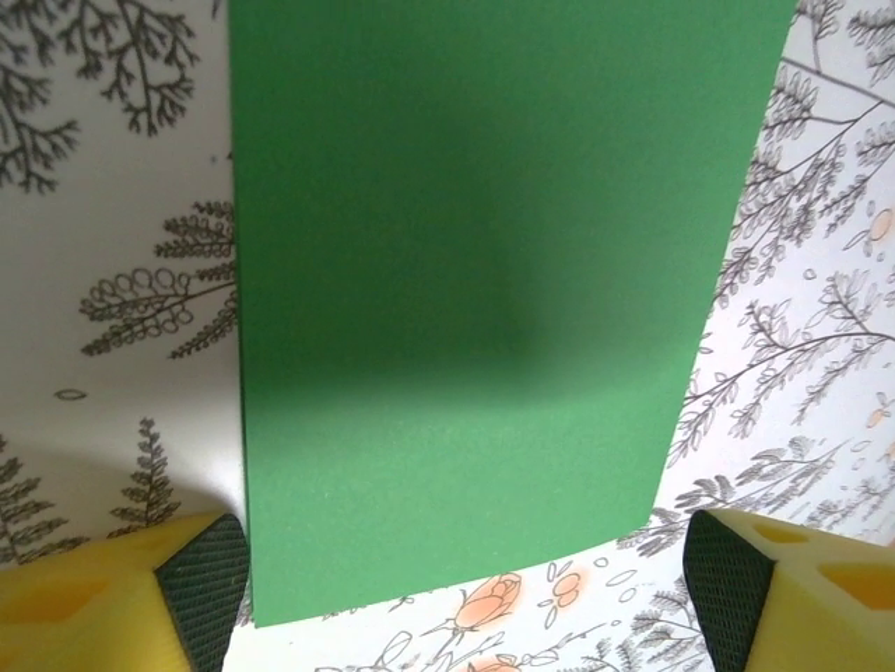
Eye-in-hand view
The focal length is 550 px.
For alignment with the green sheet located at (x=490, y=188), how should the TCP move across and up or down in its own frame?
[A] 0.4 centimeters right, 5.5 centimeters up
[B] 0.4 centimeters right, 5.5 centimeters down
[A] 0.4 centimeters right, 5.5 centimeters up
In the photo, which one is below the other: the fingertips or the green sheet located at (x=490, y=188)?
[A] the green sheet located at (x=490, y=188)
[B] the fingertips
[B] the fingertips
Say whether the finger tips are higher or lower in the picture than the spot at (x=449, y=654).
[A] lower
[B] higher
[B] higher
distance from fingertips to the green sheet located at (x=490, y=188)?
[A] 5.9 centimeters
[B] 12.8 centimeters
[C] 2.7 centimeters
[A] 5.9 centimeters
